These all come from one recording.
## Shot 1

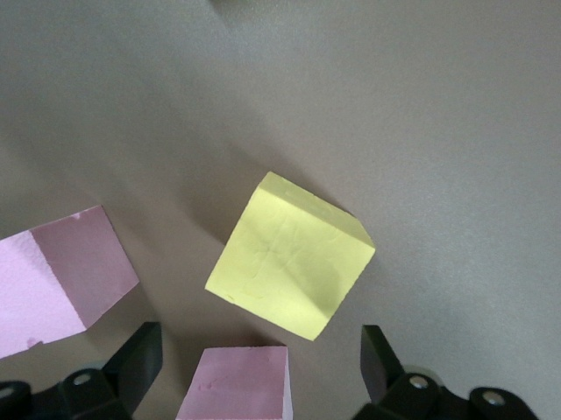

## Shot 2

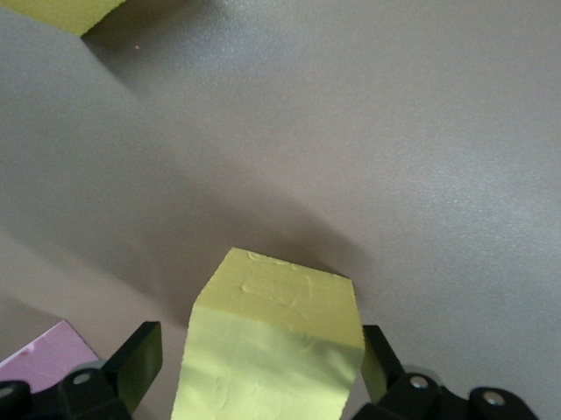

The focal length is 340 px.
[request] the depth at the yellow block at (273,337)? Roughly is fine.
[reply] That's 5 inches.
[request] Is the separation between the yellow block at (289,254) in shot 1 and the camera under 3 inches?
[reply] No
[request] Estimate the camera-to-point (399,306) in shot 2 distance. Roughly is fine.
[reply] Roughly 7 inches from the viewpoint.
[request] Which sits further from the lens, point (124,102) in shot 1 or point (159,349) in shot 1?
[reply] Point (124,102) in shot 1, I'd say.
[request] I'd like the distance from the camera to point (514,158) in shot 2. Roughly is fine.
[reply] That's 6 inches.
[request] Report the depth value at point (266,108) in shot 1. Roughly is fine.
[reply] Roughly 8 inches.
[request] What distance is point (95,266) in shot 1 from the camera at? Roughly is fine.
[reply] I'd estimate 8 inches.
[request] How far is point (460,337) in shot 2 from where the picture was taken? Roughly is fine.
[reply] Roughly 7 inches from the viewpoint.
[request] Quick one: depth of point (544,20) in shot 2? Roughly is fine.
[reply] The depth is 5 inches.
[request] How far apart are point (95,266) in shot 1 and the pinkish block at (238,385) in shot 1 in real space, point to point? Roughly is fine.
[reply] That's roughly 4 inches.
